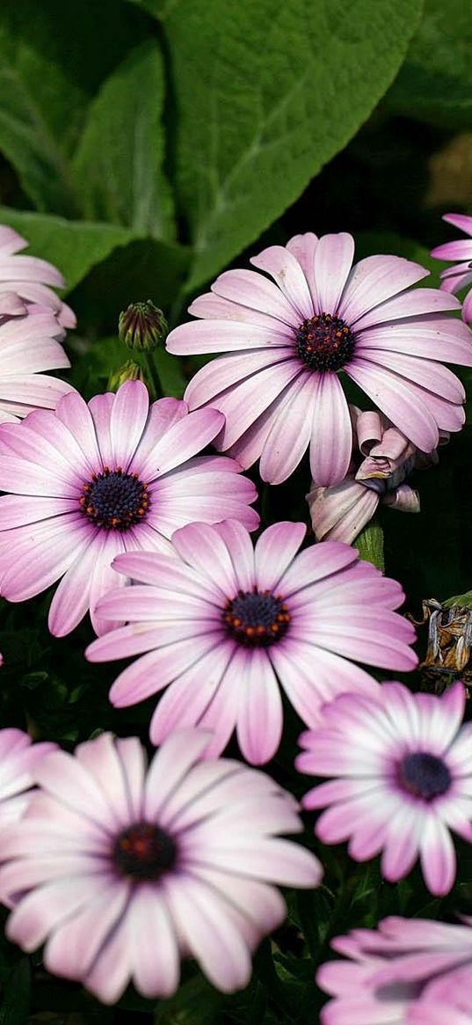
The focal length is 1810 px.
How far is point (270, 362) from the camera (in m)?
0.393
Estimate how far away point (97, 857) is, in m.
0.299
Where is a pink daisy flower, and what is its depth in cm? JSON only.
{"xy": [249, 632], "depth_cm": 33.7}
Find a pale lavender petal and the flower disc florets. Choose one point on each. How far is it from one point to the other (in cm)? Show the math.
Pale lavender petal: at (223, 337), depth ≈ 39.9 cm
Flower disc florets: at (115, 499), depth ≈ 37.3 cm
Difference across the image ≈ 4.2 cm
Depth difference = 39.9 - 37.3 = 2.6 cm
Straight-line distance = √(difference across the image² + depth difference²) = √(4.2² + 2.6²) = 4.9 cm
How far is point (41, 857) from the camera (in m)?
0.298
